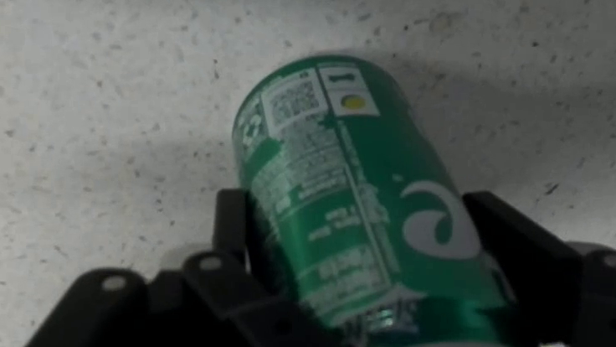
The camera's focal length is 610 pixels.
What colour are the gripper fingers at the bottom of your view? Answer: The gripper fingers are black.
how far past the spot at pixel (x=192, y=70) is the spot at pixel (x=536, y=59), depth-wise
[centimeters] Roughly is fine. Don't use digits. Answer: three centimetres
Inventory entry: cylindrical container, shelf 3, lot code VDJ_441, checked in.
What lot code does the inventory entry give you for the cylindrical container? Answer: VDJ_441
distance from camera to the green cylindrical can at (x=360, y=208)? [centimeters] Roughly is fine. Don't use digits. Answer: fourteen centimetres
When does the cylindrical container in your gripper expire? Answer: I can't tell its expiry date from this photo.
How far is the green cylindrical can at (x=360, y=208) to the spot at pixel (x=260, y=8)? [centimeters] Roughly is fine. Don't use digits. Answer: seven centimetres
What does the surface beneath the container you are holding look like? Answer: It is a pale surface scattered with small darker speckles.
